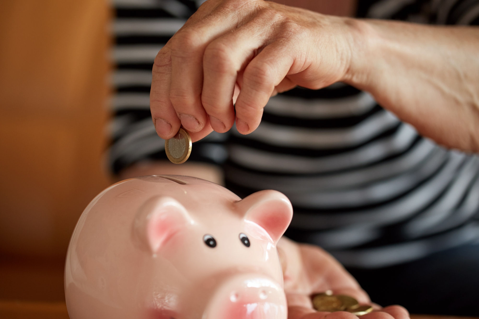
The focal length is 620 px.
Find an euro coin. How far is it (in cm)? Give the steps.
Position in the image: (178, 147)
Edges: (173, 162), (184, 130)
Size in the image = √((184 - 173)² + (162 - 130)²) = 34 px
Real size ≈ 2.2 cm
Depth = focal length · real size / size in the image = 620 · 2.2 / 34 = 40.1 cm
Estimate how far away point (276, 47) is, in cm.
36.6
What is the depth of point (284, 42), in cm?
37.0
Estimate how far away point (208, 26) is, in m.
0.363
